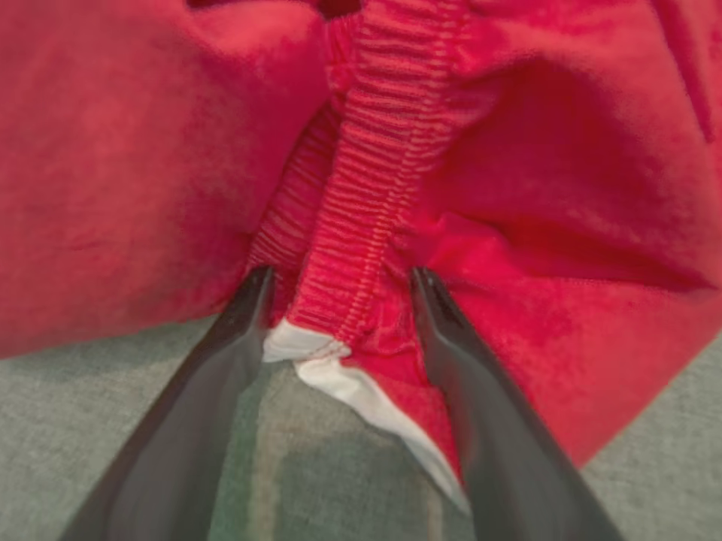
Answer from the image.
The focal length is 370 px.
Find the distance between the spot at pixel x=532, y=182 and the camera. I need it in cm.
~8.9 cm
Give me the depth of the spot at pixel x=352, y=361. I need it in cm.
~9.8 cm
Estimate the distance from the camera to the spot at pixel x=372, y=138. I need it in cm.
~8.2 cm
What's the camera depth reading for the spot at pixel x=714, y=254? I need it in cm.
~8.8 cm
